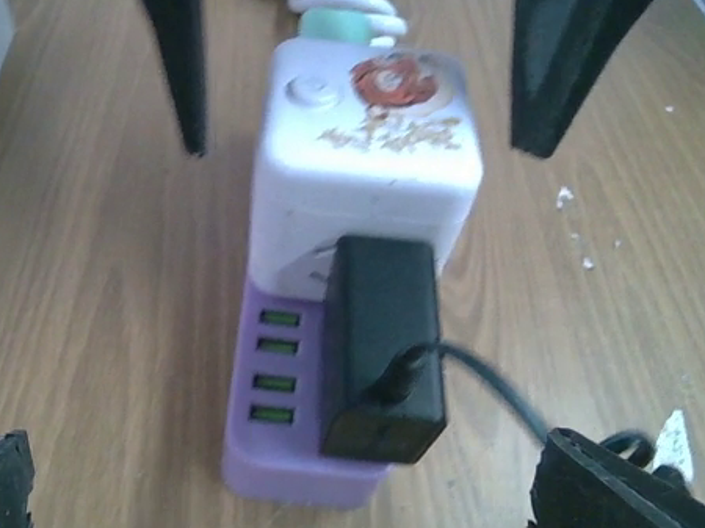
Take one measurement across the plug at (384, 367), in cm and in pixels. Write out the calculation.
Physical size ≈ 5.6 cm
Endpoints: (381, 463), (390, 238)
Size in the image = √((390 − 381)² + (463 − 238)²) = 225 px
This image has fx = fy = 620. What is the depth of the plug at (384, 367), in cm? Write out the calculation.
Distance = focal length × physical size / size in the image = 620 × 5.6 / 225 = 15.4 cm
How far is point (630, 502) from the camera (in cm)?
6.9
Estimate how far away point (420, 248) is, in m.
0.158
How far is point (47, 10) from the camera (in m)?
0.324
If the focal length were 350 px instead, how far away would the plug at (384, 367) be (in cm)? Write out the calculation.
Distance = focal length × physical size / size in the image = 350 × 5.6 / 225 = 8.7 cm
